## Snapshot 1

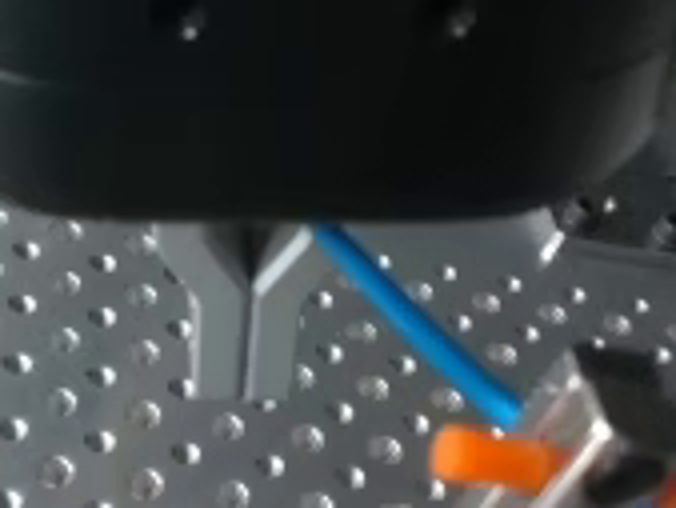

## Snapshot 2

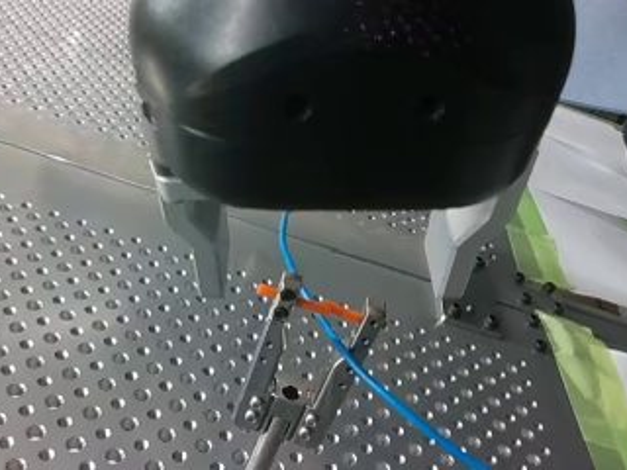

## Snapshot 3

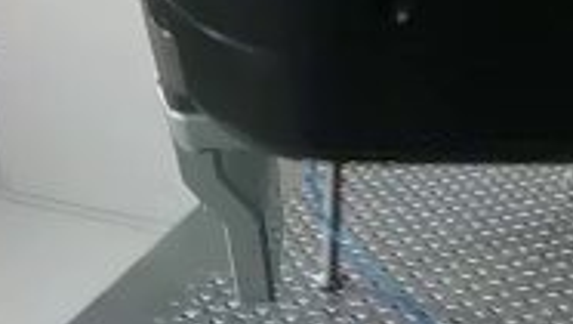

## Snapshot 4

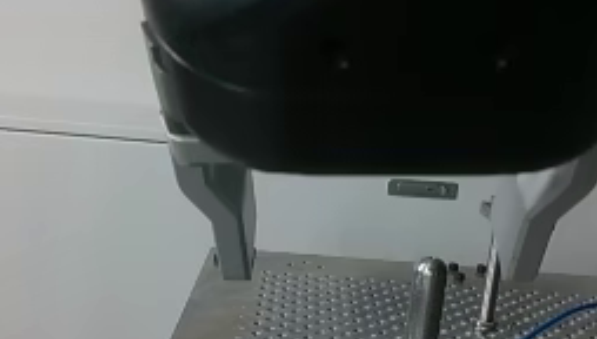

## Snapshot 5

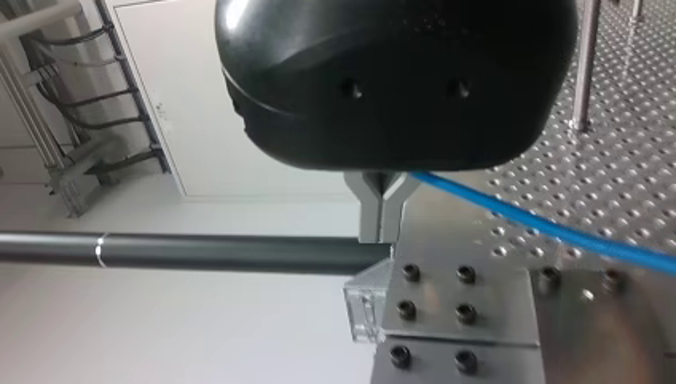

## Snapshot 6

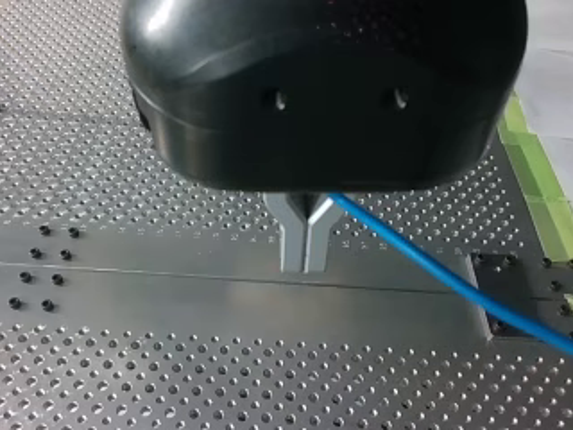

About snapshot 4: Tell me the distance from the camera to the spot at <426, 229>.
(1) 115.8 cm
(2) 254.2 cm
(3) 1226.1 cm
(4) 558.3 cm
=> (1)
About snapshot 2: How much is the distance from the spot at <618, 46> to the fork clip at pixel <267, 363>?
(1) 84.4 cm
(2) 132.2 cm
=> (2)
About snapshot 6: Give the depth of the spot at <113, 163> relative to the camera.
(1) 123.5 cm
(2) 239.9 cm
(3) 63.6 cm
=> (3)
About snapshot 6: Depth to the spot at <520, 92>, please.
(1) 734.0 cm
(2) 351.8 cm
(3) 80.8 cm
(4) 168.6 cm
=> (3)
